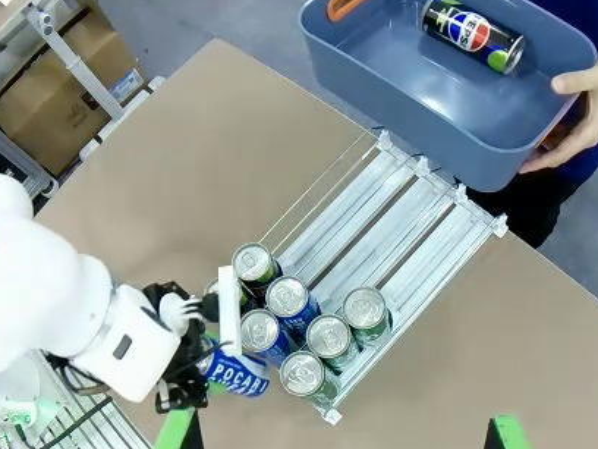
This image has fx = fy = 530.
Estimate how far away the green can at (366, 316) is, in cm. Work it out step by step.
Actual span: about 4.7 cm
Edges: (349, 325), (385, 307)
Span in the image = sqrt((385 - 349)^2 + (325 - 307)^2) = 40 px
Distance from the camera = focal length * actual span / span in the image = 530 * 4.7 / 40 = 62.3 cm
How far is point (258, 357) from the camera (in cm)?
64.3
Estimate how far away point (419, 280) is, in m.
0.747
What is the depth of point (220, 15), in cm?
215.1
